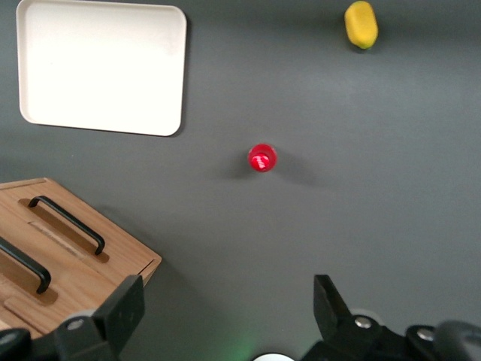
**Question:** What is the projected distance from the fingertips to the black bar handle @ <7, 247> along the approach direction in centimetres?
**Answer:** 24.9 cm

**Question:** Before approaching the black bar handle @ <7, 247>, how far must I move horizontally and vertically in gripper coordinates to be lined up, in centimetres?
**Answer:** left: 33.2 cm and down: 7.6 cm

